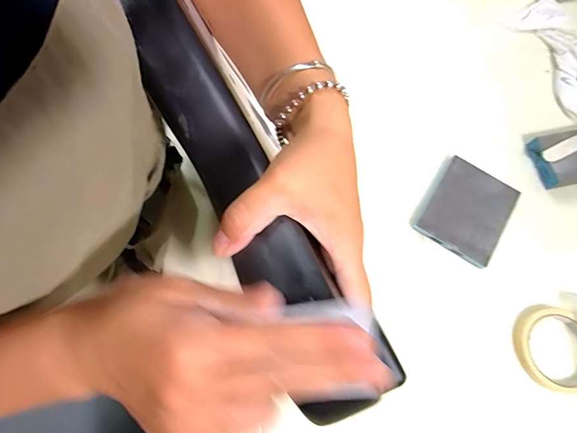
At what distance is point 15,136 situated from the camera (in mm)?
155

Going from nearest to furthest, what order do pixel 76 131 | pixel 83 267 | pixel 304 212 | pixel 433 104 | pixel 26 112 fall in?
pixel 26 112, pixel 76 131, pixel 304 212, pixel 83 267, pixel 433 104

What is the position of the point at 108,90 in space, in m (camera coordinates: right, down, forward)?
(-0.089, -0.062, 0.186)

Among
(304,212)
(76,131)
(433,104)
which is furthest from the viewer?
(433,104)

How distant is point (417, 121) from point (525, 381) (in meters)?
0.393

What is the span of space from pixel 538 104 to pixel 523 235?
0.678 feet

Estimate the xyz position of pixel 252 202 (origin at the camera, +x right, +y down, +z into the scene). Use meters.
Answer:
(-0.019, -0.007, 0.196)

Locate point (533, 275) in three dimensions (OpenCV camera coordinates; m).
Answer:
(0.297, 0.072, 0.476)

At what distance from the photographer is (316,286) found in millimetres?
192

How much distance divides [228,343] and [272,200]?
73mm

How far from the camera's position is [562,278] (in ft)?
1.564

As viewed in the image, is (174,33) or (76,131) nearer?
(76,131)

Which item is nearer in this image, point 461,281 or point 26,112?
point 26,112

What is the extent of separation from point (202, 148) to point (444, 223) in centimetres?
35.5

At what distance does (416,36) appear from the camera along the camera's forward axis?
2.229 ft

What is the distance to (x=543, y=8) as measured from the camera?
611mm

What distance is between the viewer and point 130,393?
0.177 meters

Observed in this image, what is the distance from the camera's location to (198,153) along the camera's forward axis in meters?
0.231

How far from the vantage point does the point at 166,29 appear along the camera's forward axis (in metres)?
0.208

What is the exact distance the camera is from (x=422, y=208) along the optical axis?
1.608ft

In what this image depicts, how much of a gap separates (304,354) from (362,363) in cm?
2.6

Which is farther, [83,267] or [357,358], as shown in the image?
[83,267]

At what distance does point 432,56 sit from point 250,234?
600 mm
